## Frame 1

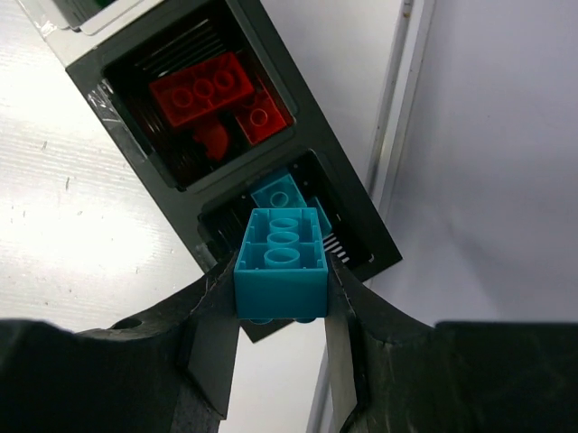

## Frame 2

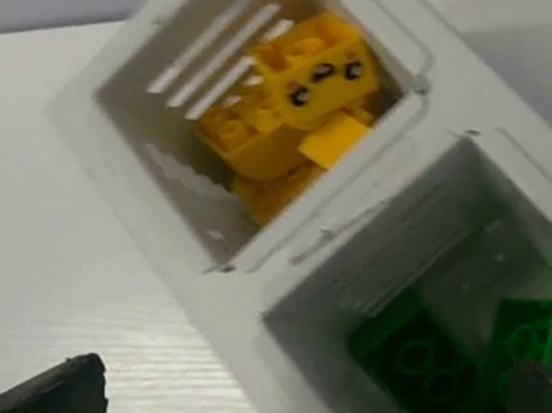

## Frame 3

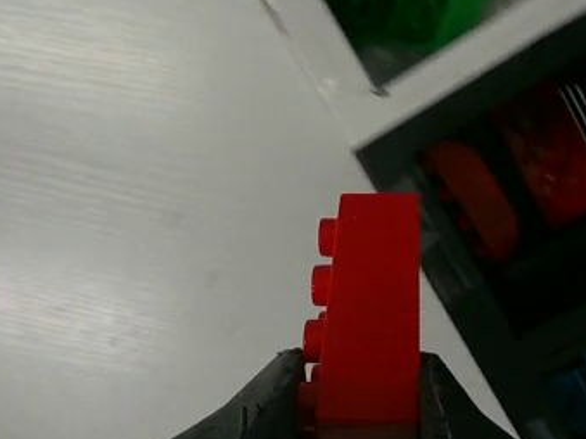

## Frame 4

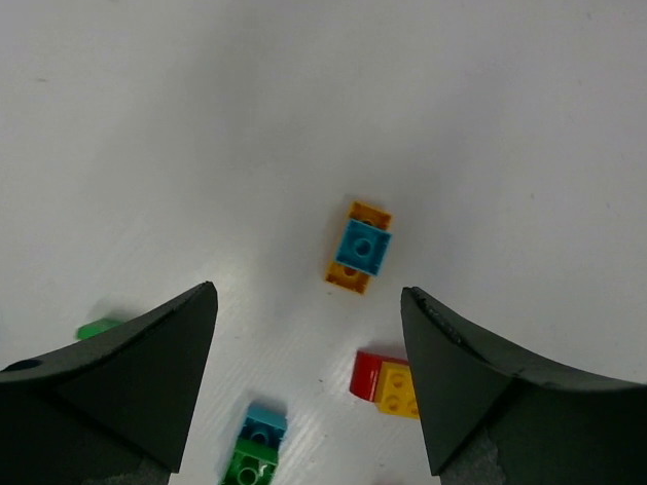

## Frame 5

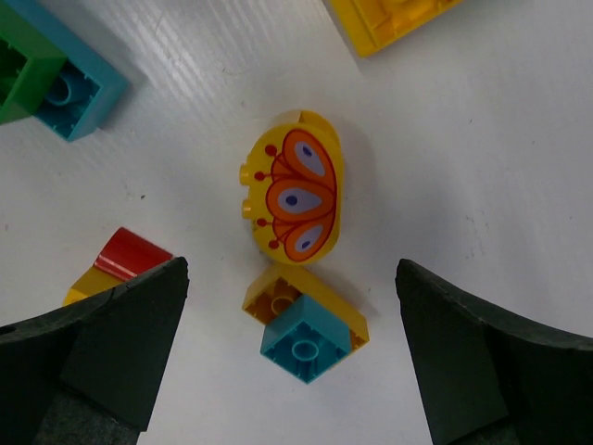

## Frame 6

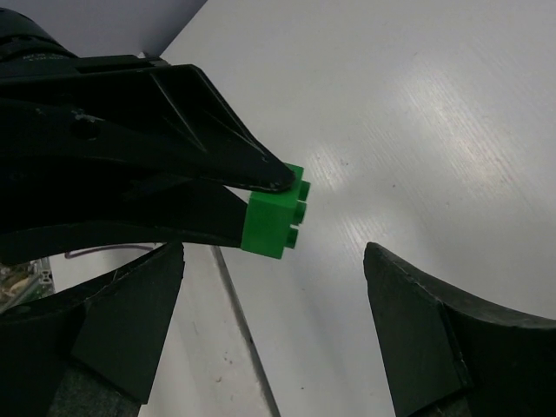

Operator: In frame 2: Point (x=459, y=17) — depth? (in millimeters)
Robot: It's roughly 338 millimeters from the lens.
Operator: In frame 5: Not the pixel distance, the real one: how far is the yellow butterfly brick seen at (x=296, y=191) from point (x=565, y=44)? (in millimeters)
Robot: About 126 millimeters, straight-line.
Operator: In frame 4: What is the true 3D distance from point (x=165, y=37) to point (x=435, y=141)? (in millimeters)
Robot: 225 millimeters or so.
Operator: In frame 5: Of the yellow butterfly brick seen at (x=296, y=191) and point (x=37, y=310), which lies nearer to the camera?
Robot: It's the yellow butterfly brick seen at (x=296, y=191).
